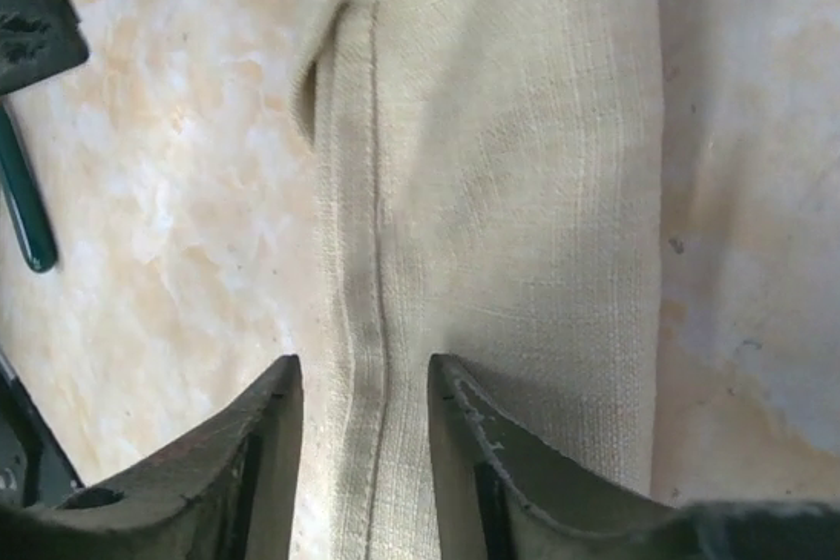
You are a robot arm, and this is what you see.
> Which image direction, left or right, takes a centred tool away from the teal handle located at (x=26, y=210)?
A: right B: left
A
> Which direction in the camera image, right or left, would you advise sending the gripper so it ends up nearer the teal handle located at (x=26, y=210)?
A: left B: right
A
